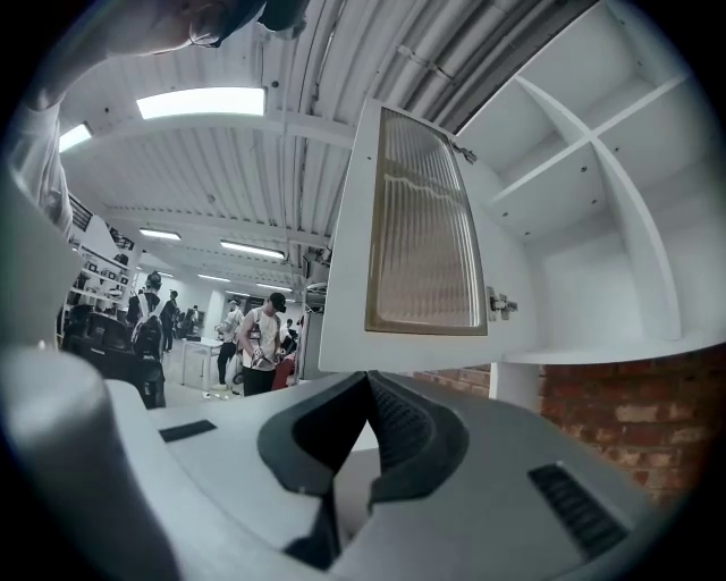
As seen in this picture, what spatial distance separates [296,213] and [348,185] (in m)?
2.58

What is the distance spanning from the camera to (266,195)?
1.98 metres

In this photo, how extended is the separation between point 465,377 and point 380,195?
73.4 cm

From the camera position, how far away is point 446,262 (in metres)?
0.25

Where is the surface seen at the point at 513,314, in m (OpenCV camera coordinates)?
(0.297, 0.054, 0.284)

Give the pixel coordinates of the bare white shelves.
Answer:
[601, 193]

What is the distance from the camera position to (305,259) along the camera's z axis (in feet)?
11.29

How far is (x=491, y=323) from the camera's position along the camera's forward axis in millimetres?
254

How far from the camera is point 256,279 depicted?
13.384ft

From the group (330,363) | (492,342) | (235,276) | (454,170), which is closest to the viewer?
(330,363)

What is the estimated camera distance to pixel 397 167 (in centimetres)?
26.9

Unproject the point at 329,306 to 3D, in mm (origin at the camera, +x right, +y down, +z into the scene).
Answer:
(-39, 20, 180)

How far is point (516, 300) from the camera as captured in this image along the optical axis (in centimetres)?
29.9

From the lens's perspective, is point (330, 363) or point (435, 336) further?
point (435, 336)

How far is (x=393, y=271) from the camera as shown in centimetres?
21.6

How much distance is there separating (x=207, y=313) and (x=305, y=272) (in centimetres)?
299.2

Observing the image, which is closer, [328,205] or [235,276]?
[328,205]

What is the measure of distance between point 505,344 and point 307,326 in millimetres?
2135
